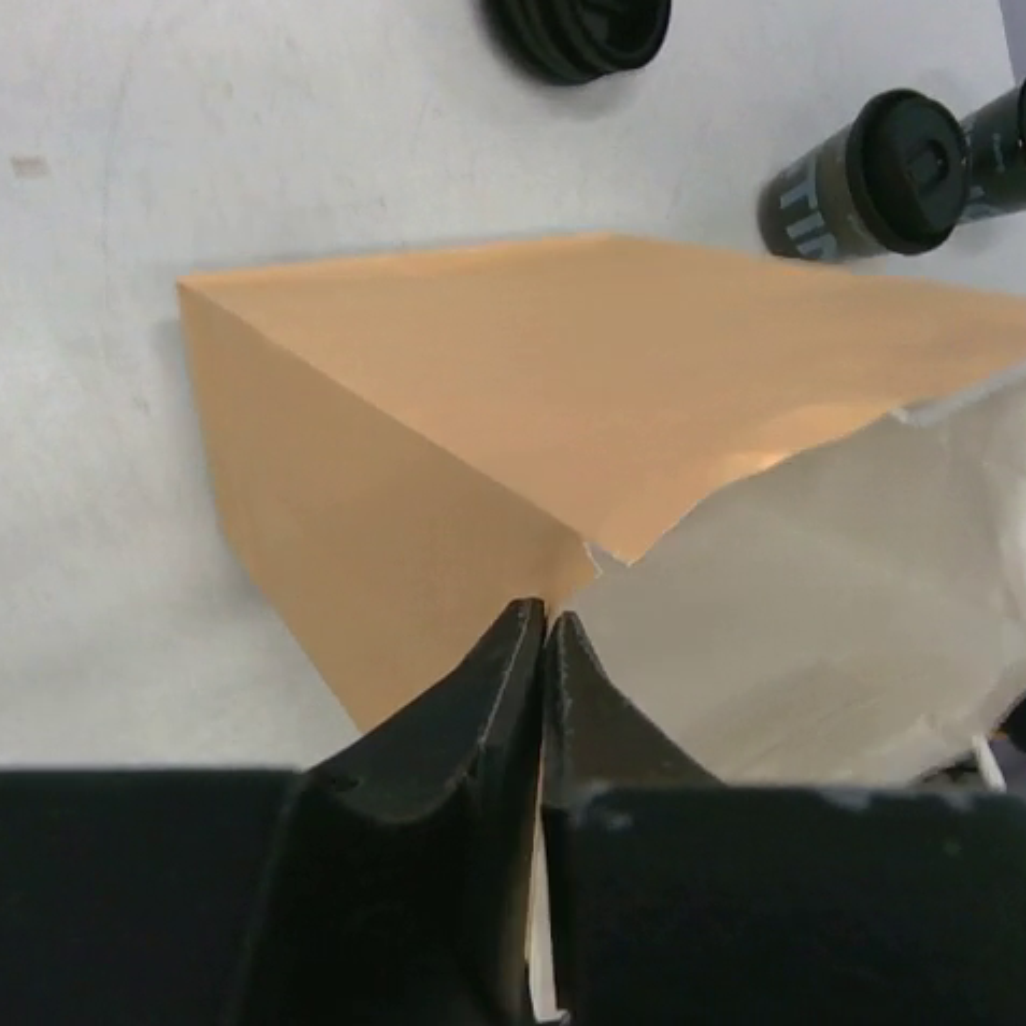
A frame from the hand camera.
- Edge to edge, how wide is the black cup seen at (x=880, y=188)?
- 10.9 centimetres wide.
